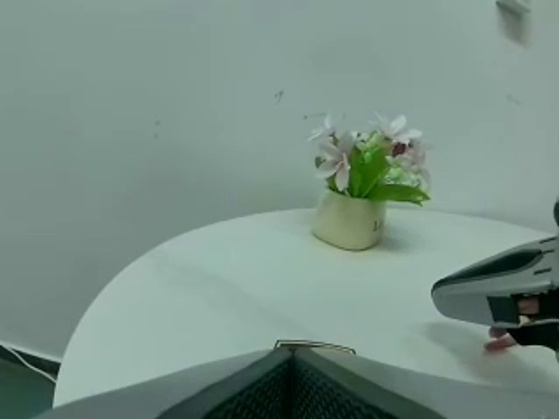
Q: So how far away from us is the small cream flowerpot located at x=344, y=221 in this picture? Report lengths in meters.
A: 0.367 m
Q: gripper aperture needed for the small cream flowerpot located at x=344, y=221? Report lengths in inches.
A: 2.8 in
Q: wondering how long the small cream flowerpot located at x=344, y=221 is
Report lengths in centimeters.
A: 10.3 cm
